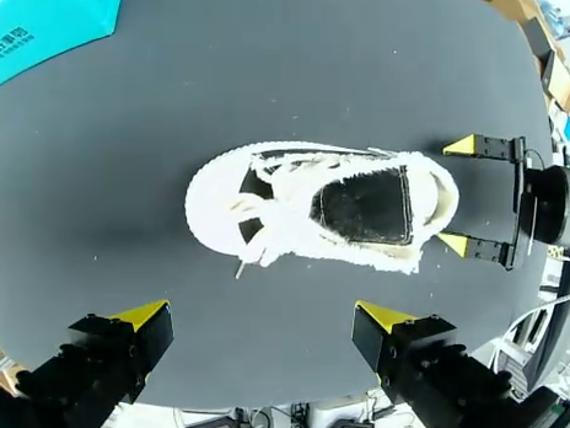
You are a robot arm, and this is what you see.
Could you estimate how far the shoe at x=324, y=201 is from the camera? Give it in m.
0.174
Estimate how far the shoe at x=324, y=201 lies from point x=247, y=263 in the physical scene. Give it in m.
0.116
What's the distance to point x=365, y=297 from the camera position? Give it in m.
0.277
Give me the direct distance from point x=365, y=297 to point x=192, y=192. Give it in m.
0.216
Which is further off, point x=214, y=353 or point x=192, y=192?
point x=214, y=353
Depth estimate for point x=87, y=266, please. Give it in m.
0.224
